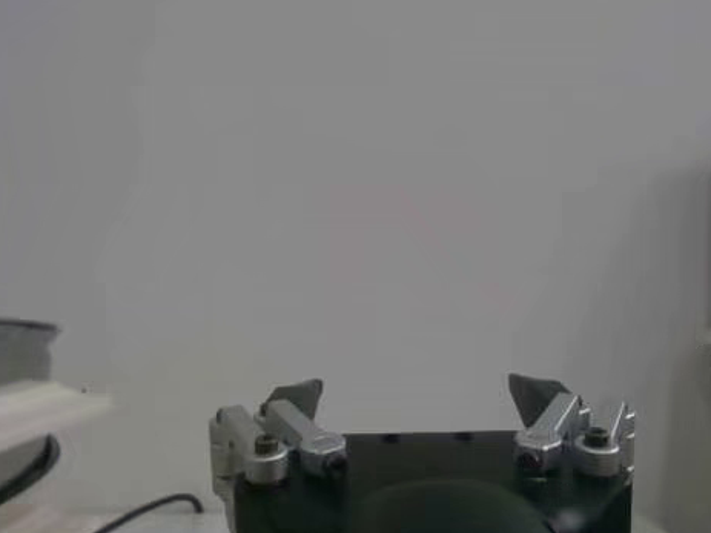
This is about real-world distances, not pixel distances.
What distance is there between the point at (317, 271) and the point at (438, 71)? Roughly is fine.
Looks like 27 cm.
Does the point at (168, 443) sit beyond the 80 cm mark from the camera? Return a boolean.
False
Looking at this photo, what's the depth of the point at (575, 25)? Roughly is fine.
The depth is 60 cm.
What distance is the point at (317, 271) from the camera at? Roughly is fine.
Maybe 56 cm.
Can you tell how far the point at (360, 131) is from the camera? Roughly is fine.
Looks like 57 cm.
Distance between the point at (575, 25) and the point at (168, 443) please
Roughly is fine.
Approximately 67 cm.
